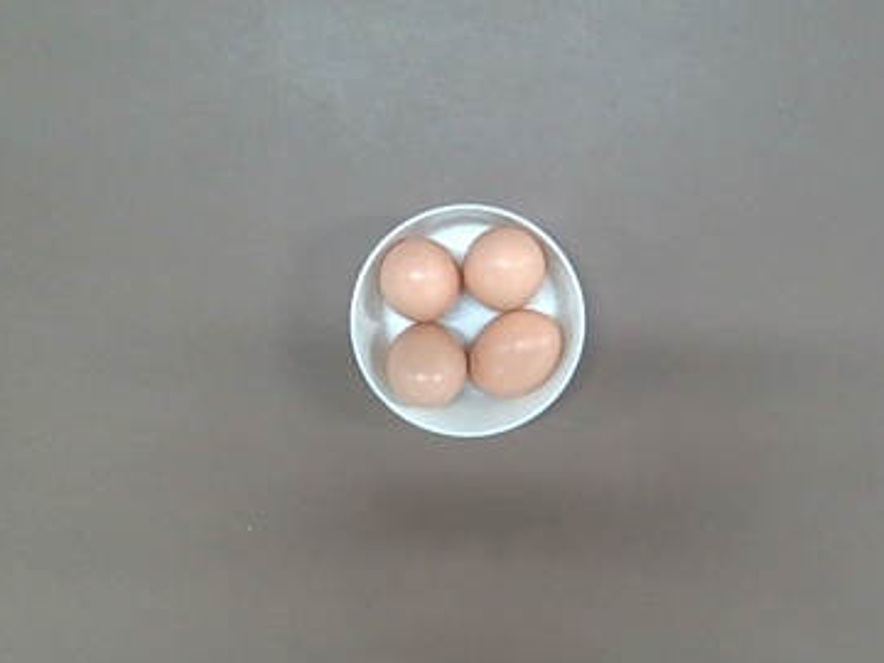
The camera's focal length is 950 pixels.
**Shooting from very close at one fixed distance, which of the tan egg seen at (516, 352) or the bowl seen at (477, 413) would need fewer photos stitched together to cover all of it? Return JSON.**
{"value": "the tan egg"}

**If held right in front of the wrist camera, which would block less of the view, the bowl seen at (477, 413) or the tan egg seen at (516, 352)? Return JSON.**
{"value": "the tan egg"}

